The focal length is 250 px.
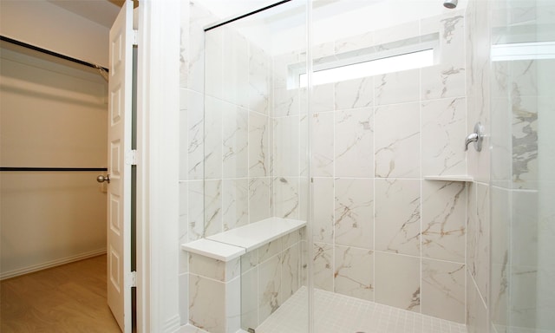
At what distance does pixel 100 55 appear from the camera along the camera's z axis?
2719 millimetres

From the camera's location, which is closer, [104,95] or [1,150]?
[1,150]

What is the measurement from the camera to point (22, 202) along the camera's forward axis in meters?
2.22

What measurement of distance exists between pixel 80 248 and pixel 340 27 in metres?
3.29

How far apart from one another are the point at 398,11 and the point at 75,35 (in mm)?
3072

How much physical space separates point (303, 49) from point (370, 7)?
98cm

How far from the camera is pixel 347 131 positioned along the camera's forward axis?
1843 mm

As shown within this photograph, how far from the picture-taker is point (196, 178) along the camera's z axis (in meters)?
1.48

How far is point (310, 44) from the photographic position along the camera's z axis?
1232mm

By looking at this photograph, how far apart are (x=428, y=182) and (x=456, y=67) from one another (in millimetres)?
742

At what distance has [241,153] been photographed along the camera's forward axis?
148cm

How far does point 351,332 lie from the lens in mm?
1409

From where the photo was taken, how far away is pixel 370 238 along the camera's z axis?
177 cm

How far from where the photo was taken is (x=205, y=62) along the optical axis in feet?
5.12

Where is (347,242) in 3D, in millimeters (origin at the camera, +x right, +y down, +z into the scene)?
(524, 570, 1841)

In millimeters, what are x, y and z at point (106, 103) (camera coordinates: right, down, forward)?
(-1951, -716, 2791)

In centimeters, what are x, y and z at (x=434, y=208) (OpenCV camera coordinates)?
(101, 27, 158)

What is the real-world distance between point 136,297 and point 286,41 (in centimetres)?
162

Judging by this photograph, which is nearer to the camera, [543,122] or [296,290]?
[543,122]

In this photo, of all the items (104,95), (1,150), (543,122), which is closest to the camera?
(543,122)

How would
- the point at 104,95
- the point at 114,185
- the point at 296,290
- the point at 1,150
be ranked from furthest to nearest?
the point at 104,95
the point at 1,150
the point at 114,185
the point at 296,290

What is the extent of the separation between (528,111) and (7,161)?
134 inches
